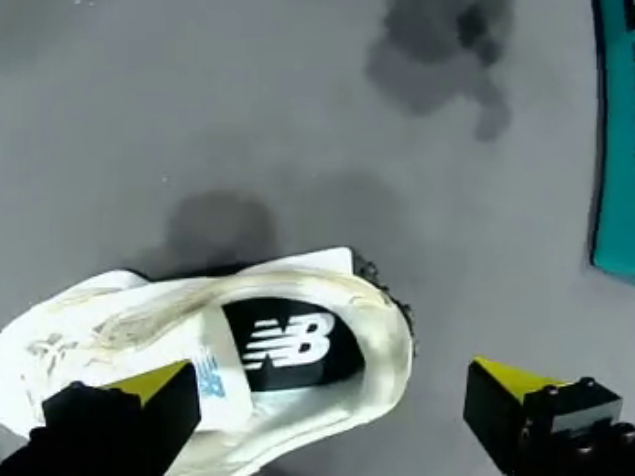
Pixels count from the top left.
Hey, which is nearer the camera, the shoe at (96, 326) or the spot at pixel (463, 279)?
the shoe at (96, 326)
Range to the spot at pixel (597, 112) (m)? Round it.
0.29 m
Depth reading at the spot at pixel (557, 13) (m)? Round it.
0.29 m
